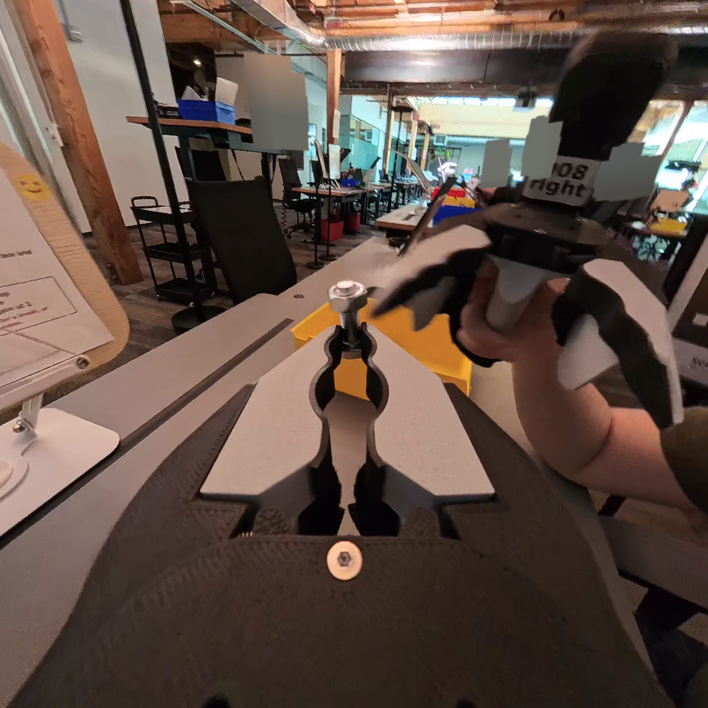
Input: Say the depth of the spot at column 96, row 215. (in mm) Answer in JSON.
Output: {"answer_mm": 2336}
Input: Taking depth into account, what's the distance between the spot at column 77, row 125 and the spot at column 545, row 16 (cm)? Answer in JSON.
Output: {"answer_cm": 558.9}
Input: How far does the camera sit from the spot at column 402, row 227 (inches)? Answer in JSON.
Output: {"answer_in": 72.2}
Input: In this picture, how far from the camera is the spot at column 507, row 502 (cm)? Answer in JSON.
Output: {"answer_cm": 6.2}
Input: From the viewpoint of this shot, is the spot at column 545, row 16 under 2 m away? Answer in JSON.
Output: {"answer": false}
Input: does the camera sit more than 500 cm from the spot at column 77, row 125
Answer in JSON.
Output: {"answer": false}
